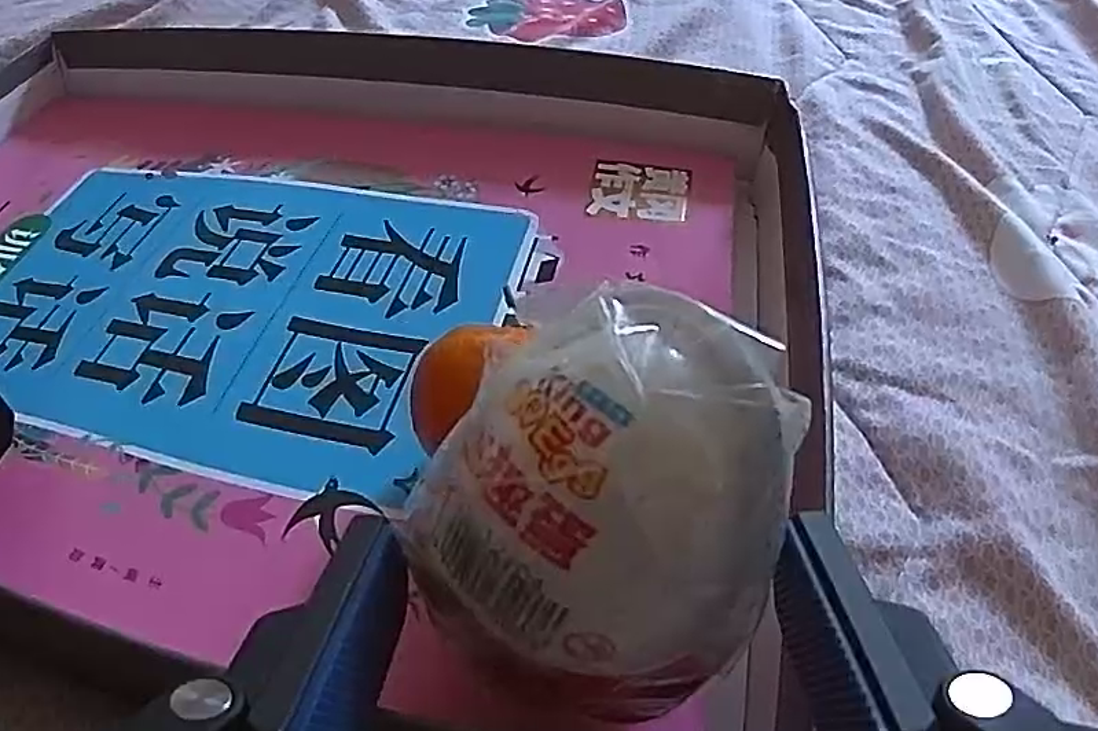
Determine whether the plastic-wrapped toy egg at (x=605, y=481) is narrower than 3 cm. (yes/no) No.
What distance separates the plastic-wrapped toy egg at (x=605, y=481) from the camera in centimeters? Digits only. 10.0
